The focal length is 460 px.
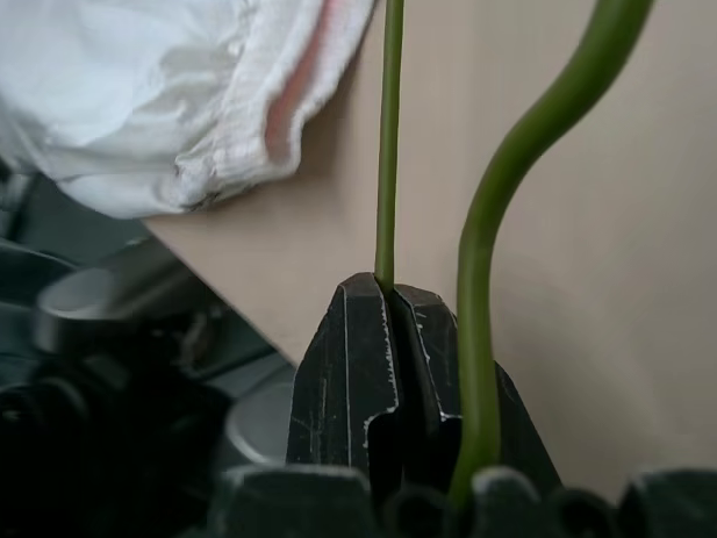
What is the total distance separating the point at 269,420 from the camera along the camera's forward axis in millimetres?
287

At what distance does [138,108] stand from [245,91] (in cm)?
4.8

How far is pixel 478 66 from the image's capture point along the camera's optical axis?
0.142 m

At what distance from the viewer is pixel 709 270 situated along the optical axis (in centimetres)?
11.0

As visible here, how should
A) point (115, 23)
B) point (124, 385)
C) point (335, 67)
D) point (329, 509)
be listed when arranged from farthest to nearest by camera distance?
point (124, 385) → point (115, 23) → point (335, 67) → point (329, 509)

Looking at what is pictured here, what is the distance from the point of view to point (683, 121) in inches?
4.61

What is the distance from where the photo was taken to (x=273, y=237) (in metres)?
0.167

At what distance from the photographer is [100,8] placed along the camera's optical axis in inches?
8.86

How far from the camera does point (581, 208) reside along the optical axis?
0.124 metres

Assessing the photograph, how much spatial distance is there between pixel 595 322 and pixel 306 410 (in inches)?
3.51

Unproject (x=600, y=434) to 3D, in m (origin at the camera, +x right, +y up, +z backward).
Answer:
(0.061, -0.041, -0.115)

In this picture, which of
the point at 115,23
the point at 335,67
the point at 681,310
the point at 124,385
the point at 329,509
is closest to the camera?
the point at 329,509

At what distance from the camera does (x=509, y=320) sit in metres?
0.128

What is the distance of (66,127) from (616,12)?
9.03 inches

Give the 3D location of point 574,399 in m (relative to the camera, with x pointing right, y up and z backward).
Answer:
(0.056, -0.034, -0.118)

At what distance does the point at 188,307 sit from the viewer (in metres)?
0.418

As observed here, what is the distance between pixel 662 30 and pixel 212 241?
15.9cm

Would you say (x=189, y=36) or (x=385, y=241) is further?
(x=189, y=36)

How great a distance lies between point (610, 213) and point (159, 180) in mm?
161

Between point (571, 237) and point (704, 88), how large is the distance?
0.159 ft

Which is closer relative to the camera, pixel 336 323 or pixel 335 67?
pixel 336 323

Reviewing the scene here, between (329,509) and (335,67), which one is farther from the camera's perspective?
(335,67)

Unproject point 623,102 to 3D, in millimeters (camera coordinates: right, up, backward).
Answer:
(72, 45, -124)
